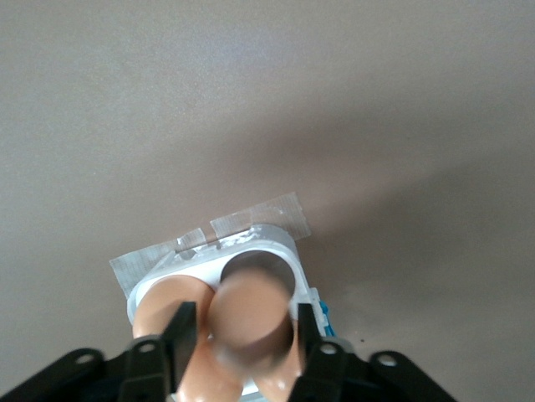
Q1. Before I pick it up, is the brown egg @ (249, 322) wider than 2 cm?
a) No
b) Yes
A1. b) Yes

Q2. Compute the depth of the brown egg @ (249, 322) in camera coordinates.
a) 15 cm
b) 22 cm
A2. a) 15 cm

